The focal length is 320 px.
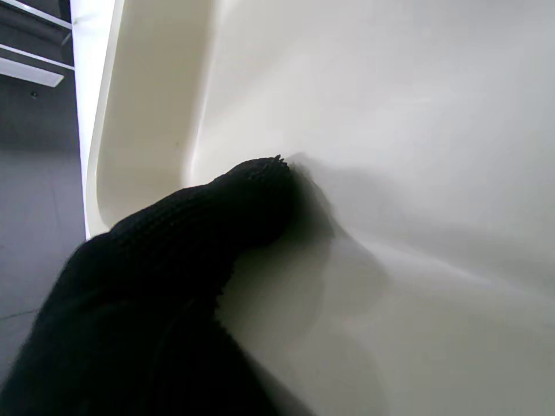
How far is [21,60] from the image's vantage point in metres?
2.889

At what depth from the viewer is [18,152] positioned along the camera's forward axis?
2.715 meters

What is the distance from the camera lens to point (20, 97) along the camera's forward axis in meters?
2.889

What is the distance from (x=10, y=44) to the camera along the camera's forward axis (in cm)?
278.9

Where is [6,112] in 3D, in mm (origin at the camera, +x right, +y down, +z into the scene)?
(-2518, -882, 2750)

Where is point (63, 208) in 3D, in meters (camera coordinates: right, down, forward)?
(-2.007, 0.003, 2.827)

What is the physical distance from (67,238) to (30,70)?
68.57 inches

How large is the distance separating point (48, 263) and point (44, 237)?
0.236m

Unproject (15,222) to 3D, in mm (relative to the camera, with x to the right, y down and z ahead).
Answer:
(-2217, 120, 2512)

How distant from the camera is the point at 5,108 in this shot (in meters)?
2.765

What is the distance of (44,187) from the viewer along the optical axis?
9.076ft

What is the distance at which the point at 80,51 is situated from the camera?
2.849 feet

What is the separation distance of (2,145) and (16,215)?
2.214 ft

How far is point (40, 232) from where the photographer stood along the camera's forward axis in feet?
8.578

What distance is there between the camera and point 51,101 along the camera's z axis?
10.132 feet
